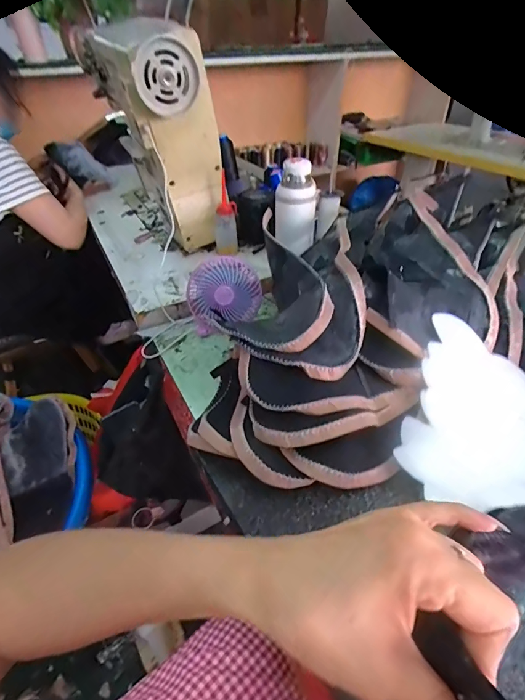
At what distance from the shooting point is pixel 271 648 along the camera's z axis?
1.365 ft

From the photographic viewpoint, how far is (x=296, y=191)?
77.0 cm

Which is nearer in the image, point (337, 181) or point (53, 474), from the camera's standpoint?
point (53, 474)

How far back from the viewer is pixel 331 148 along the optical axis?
2.12 m

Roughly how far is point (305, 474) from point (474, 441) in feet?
0.69

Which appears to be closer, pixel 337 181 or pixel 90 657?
pixel 90 657

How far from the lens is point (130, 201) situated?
121.1 centimetres

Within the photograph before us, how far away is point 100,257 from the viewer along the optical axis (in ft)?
3.62

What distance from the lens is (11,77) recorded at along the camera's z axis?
1234 millimetres

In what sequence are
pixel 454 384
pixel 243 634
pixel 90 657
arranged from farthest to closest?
pixel 90 657 > pixel 454 384 > pixel 243 634

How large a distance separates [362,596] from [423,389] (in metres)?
0.37

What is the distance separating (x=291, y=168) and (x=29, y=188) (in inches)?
25.56

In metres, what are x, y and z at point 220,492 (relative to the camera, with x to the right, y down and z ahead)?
(-0.048, 0.164, 0.446)

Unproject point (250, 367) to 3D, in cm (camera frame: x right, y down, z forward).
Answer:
(-1.6, 2.3, 50.7)

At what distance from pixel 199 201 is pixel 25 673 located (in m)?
1.14

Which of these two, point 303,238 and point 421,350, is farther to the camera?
point 303,238

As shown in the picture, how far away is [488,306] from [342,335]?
0.22 m

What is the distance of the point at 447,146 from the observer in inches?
71.53

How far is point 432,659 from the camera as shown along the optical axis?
0.16 m

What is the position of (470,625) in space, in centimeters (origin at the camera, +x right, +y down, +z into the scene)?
(8.1, 10.8, 15.0)

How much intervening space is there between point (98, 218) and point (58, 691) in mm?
1175

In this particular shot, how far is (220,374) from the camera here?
58.2 cm

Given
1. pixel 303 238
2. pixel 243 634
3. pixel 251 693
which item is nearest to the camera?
pixel 251 693
